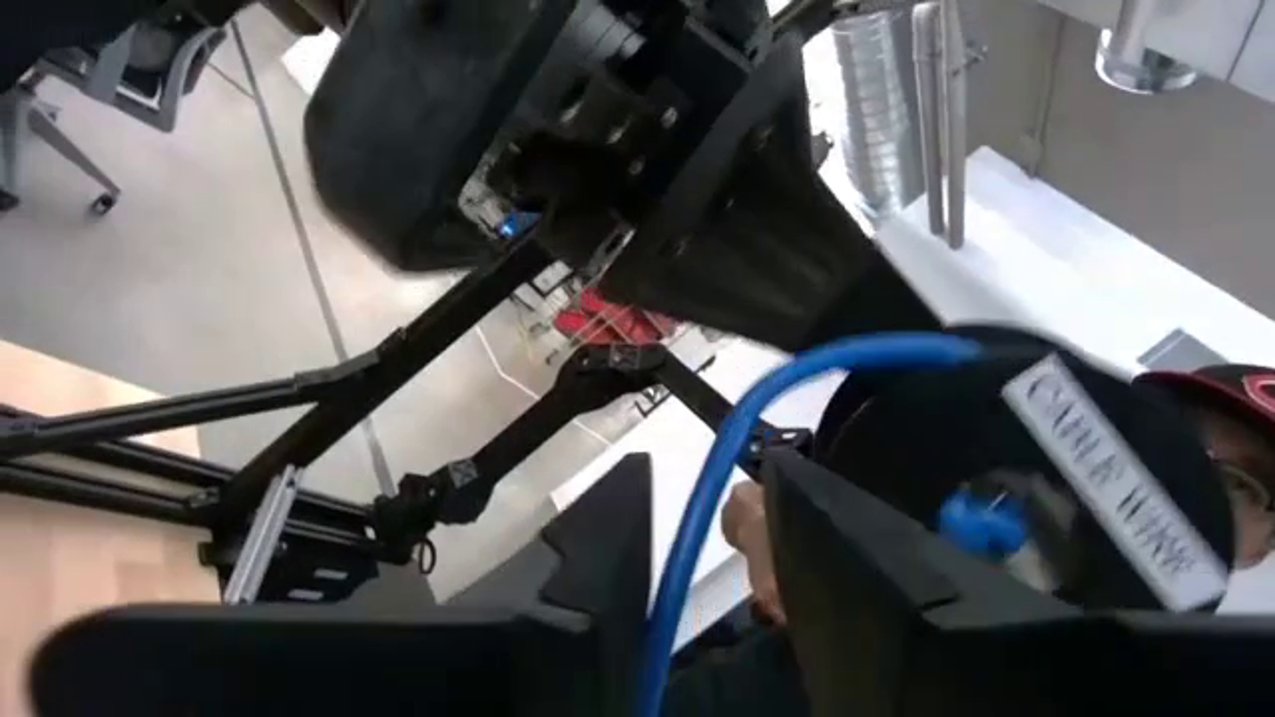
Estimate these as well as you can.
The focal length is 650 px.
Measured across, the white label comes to 11 mm.
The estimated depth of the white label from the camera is 106 mm.
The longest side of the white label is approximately 47 mm.
